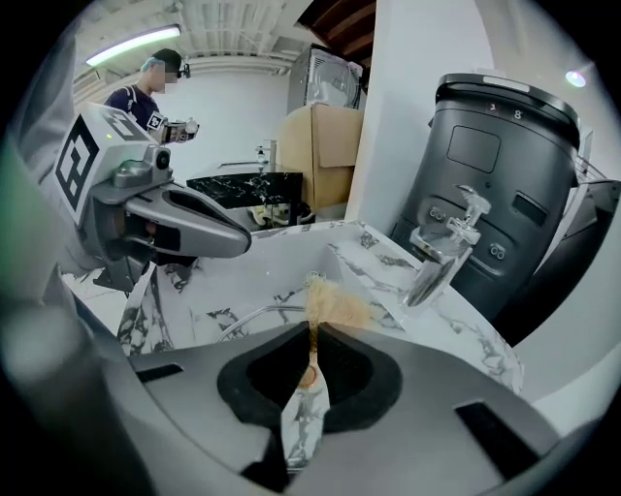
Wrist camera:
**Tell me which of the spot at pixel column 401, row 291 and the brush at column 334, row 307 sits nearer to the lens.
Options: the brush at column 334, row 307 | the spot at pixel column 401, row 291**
the brush at column 334, row 307

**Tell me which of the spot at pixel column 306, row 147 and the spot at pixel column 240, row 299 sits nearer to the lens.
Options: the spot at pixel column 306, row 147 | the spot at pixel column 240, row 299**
the spot at pixel column 240, row 299

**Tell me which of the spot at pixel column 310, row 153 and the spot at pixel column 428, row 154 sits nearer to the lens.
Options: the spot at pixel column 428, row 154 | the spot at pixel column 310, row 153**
the spot at pixel column 428, row 154

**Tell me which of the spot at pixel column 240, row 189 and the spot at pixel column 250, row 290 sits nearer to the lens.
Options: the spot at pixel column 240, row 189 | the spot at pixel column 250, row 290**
the spot at pixel column 250, row 290

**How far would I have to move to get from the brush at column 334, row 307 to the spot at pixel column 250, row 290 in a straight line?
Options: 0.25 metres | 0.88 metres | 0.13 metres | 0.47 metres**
0.25 metres

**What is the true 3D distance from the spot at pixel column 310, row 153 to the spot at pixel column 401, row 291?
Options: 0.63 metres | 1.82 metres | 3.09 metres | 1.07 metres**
0.63 metres

